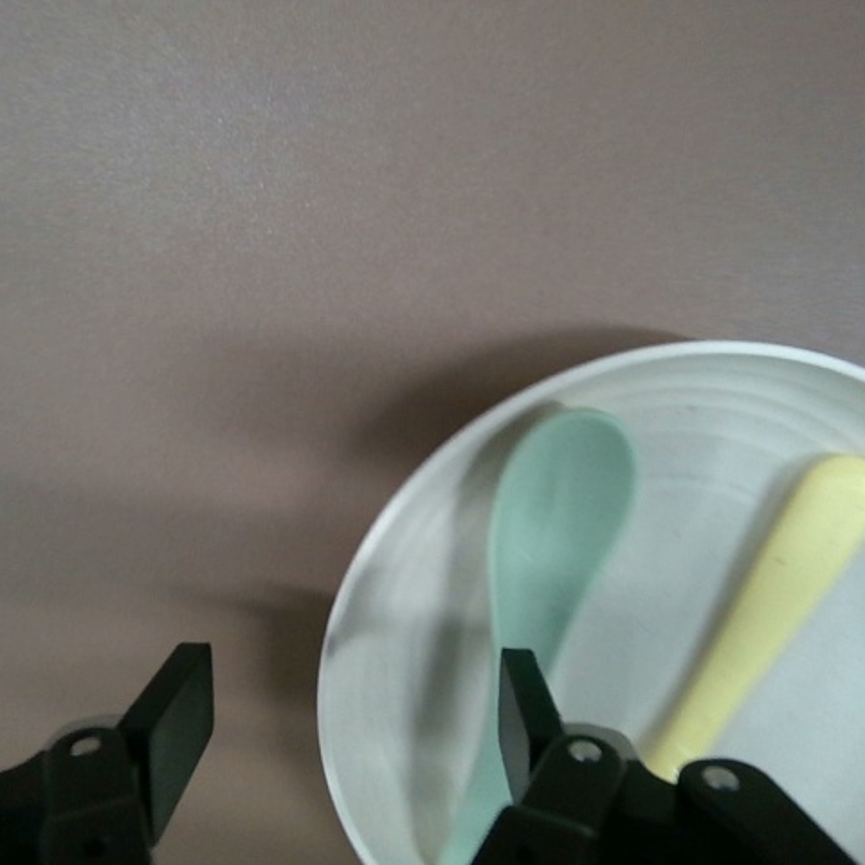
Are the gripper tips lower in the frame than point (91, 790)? No.
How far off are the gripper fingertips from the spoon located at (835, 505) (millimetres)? Roughly 142 mm.
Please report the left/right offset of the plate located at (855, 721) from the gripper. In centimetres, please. Something like 15.2 cm to the right.
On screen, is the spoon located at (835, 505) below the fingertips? No.
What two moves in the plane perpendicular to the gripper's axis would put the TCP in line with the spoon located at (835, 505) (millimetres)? Shift 132 mm to the right and 41 mm up.
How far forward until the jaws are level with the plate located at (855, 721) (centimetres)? Estimated 4.9 cm.
